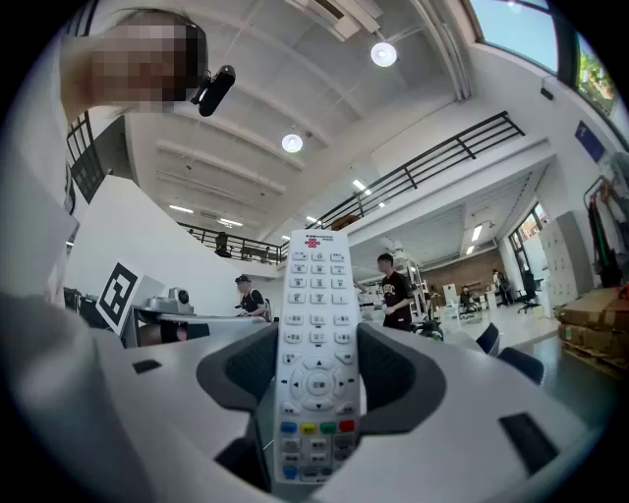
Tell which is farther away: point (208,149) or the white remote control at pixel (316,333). Point (208,149) is farther.
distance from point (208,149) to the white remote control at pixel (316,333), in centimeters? Around 614.5 centimeters.
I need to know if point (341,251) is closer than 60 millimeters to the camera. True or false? False.
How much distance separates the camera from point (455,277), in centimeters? Roughly 452.5 centimeters from the viewpoint.
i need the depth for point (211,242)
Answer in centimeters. About 450.2 centimeters.
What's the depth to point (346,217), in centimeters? Approximately 388.4 centimeters.
